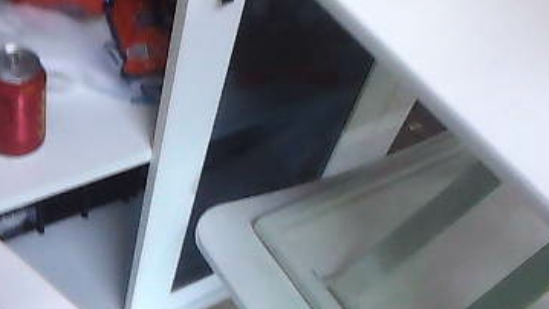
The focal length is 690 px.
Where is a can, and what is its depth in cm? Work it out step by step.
Position in the image: (12, 100)
Edges: (12, 45), (12, 156)
Size in the image = 156 - 45 = 111 px
Physical size ≈ 12.0 cm
Depth = focal length × physical size / size in the image = 690 × 12.0 / 111 = 74.6 cm
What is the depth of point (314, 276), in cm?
84.3
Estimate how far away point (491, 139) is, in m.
0.477
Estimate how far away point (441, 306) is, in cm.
82.8
